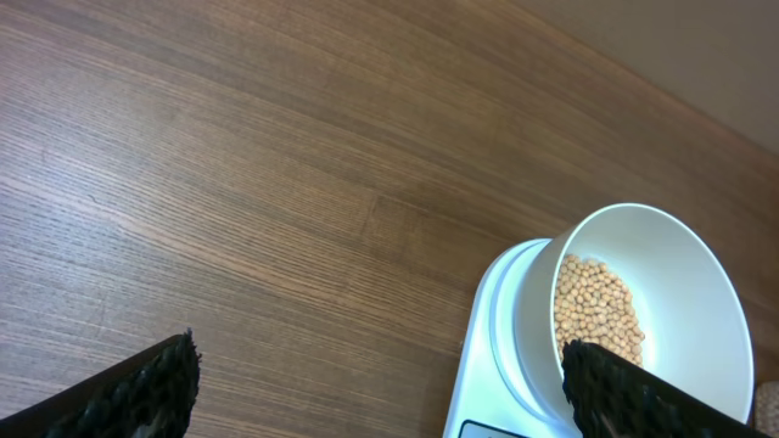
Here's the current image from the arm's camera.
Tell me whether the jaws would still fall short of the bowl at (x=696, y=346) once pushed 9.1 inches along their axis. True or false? False
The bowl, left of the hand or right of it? Right
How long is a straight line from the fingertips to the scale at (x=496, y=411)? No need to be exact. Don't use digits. Nine inches
